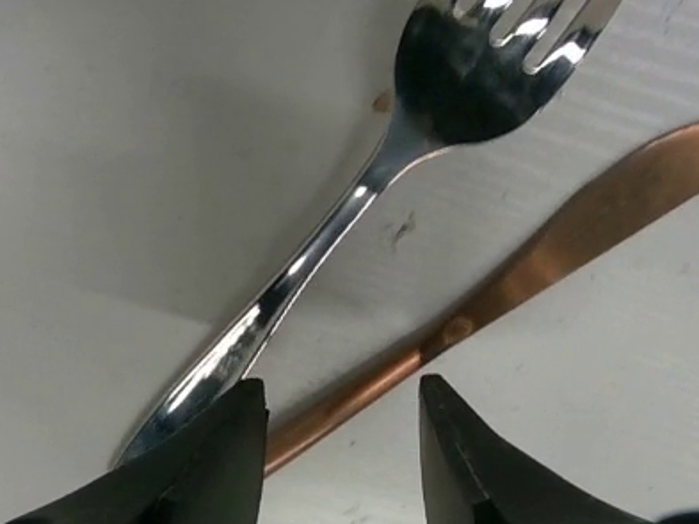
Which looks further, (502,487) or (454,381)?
(454,381)

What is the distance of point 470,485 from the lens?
8.4 cm

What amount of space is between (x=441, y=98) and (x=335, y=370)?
6.9 cm

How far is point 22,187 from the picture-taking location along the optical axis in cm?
14.7

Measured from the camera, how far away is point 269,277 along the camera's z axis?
6.05 inches

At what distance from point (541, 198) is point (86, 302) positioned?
102 millimetres

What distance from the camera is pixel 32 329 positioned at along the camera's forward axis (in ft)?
0.539

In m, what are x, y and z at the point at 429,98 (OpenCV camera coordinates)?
(0.015, -0.030, 0.130)

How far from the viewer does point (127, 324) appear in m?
0.162

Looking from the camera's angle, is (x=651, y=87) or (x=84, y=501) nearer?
(x=84, y=501)

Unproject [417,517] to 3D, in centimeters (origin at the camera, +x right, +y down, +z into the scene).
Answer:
(1.9, 7.0, 18.8)

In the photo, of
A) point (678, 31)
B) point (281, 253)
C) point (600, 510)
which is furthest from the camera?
point (281, 253)

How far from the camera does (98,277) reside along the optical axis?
0.156 metres

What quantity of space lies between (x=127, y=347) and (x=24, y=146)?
5.0 cm

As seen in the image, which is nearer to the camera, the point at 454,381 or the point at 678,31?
the point at 678,31

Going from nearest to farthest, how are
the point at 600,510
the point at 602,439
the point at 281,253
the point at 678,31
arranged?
the point at 600,510 < the point at 678,31 < the point at 281,253 < the point at 602,439

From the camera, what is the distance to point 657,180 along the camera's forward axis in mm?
137

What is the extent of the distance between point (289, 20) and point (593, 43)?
54mm

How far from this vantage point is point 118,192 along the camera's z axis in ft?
0.478

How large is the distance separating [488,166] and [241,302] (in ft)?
0.202

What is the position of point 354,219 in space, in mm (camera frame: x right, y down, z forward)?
(1, -9, 146)

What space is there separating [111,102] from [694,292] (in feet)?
0.413

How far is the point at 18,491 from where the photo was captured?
19.2cm
